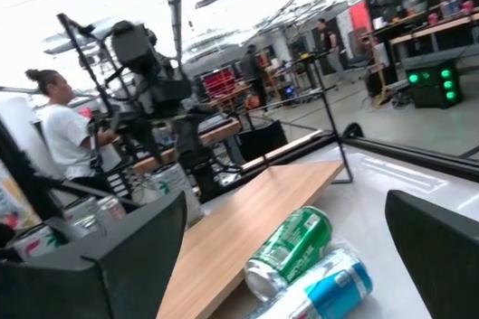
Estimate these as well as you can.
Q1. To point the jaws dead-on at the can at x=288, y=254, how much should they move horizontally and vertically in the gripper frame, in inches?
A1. 0.7 in to the right, 6.8 in down.

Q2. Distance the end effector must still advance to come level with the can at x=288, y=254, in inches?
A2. Approx. 7.3 in.

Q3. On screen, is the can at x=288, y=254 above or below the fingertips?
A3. Below.

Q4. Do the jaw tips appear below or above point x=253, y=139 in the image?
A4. Below.

